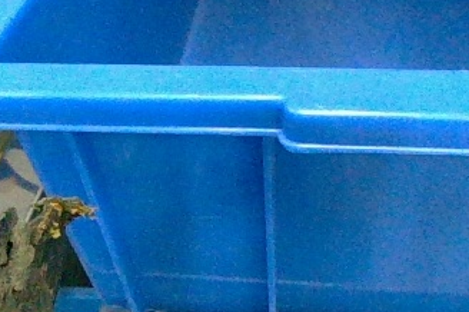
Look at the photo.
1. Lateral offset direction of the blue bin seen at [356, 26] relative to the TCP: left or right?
right
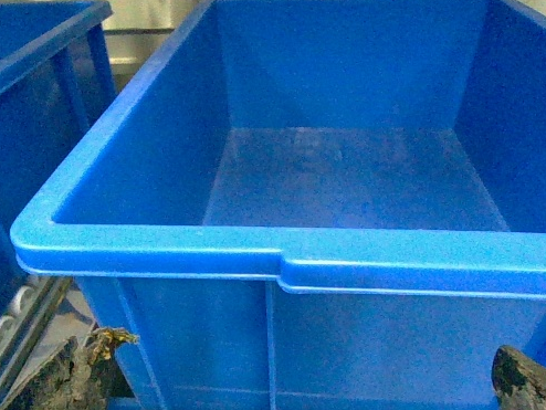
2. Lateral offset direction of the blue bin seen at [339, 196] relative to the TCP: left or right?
right
